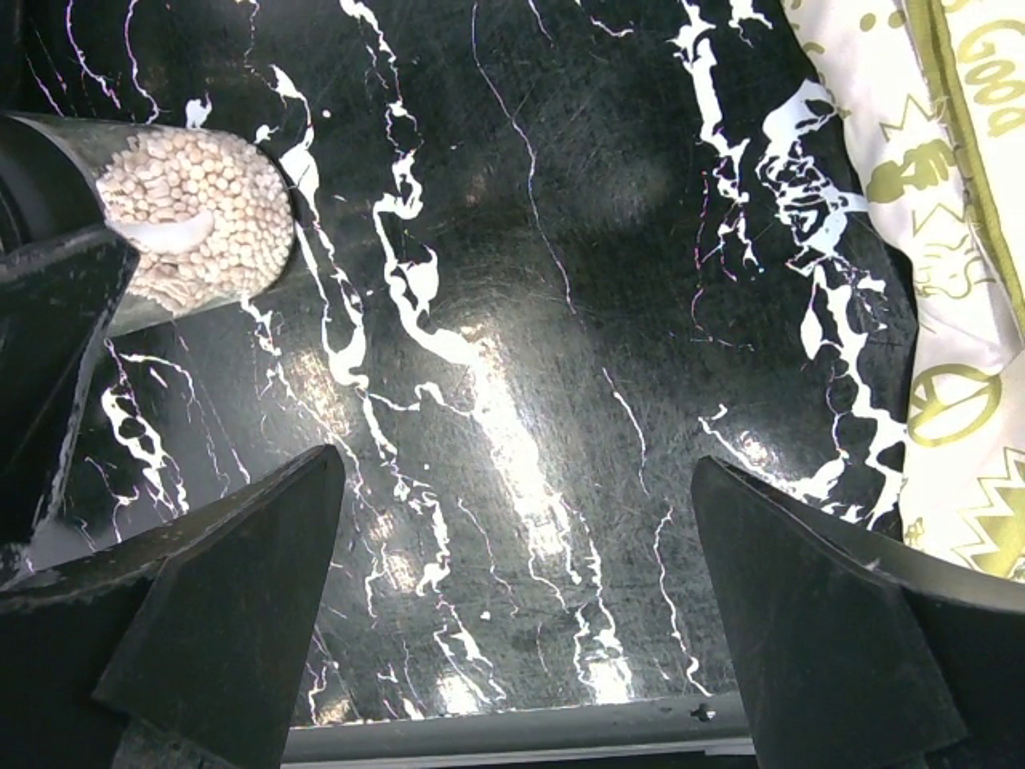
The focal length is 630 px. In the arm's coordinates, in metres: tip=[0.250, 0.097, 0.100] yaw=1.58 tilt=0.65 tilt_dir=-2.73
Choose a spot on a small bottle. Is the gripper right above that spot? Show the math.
Small bottle: at (194, 196)
Spot straight below the gripper: (584, 378)
Offset right in the image ≈ -0.114 m
Offset up in the image ≈ 0.066 m
Image right, in the arm's axes = (cos(yaw), sin(yaw)) = (cos(1.58), sin(1.58)) = (-0.009, 1.000)
Image up, in the arm's axes = (-sin(yaw), cos(yaw)) = (-1.000, -0.009)
Move = offset right × image right + offset up × image up = -0.114 × (-0.009, 1.000) + 0.066 × (-1.000, -0.009) = (-0.065, -0.115) m
Target = tip + move = (0.250, 0.097) + (-0.065, -0.115) = (0.185, -0.018) m
Length of the move = √((-0.065)² + (-0.115)²) = 0.132 m
Lined up (within 0.02 m)? 0.132 ≥ 0.02, so no
